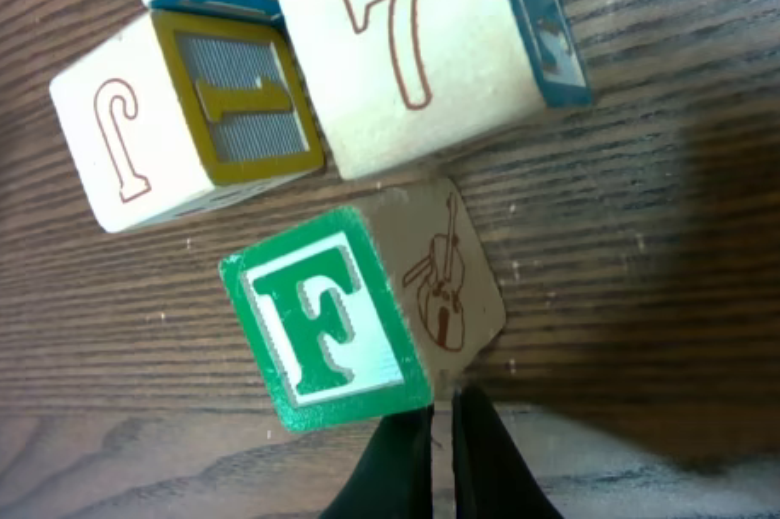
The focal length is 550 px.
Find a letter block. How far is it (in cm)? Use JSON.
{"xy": [365, 291], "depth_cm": 7.6}
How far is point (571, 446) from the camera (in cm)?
10.2
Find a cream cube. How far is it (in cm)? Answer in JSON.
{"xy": [183, 111], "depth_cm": 8.5}
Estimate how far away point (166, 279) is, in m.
0.14
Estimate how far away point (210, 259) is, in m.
0.13
